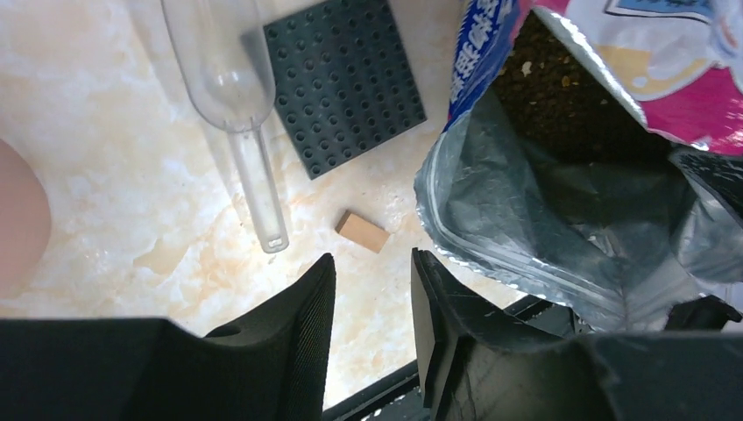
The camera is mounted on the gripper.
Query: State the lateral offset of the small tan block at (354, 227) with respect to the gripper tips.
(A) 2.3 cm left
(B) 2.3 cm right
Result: (A)
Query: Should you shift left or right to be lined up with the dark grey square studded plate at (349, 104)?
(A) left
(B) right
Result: (A)
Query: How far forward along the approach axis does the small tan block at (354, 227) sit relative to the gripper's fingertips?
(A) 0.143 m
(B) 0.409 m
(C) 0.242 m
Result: (A)
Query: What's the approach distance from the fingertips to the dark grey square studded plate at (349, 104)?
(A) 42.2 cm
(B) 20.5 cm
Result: (B)
